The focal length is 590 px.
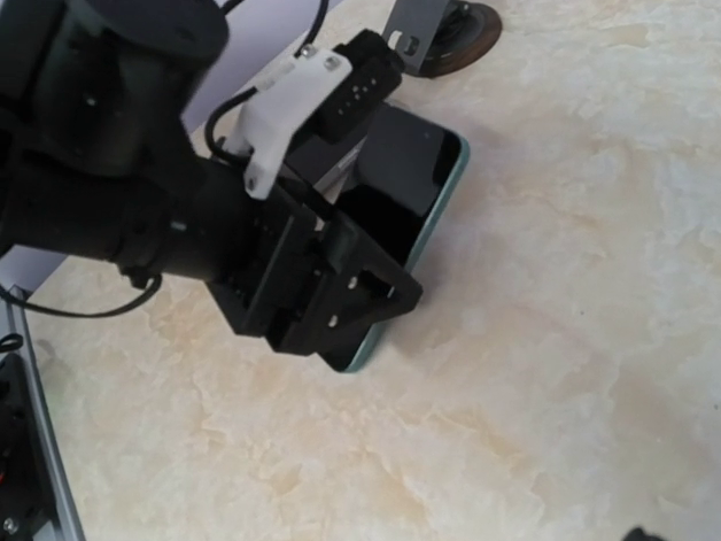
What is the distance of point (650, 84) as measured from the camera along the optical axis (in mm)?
345

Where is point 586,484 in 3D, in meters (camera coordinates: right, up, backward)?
(0.099, -0.093, -0.238)

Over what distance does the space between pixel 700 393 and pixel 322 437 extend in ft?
0.630

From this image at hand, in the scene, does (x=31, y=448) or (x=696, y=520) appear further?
(x=31, y=448)

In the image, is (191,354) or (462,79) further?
(462,79)

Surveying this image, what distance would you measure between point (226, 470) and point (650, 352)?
0.239 metres

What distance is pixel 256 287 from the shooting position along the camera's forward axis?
247mm

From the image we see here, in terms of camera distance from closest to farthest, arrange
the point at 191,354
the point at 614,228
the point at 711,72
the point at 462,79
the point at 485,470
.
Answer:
the point at 485,470 < the point at 614,228 < the point at 711,72 < the point at 191,354 < the point at 462,79

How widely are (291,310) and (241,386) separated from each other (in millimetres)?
123

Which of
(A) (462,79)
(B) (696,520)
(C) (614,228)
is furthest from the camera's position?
(A) (462,79)

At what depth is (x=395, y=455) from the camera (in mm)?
288

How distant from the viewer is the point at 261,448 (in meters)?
0.326

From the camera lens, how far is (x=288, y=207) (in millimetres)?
239

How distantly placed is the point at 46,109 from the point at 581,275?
256 mm

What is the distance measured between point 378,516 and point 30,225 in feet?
0.666

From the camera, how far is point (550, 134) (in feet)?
1.182

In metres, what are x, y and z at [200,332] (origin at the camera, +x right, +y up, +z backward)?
(-0.113, -0.044, -0.406)

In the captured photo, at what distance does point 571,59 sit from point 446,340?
9.00 inches

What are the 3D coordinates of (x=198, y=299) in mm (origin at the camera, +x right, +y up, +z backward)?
(-121, -21, -428)

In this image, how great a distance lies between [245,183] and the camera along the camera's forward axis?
25.8 cm

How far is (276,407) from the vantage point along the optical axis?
339mm

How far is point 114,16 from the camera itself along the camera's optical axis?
15.6cm

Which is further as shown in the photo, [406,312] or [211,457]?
[211,457]
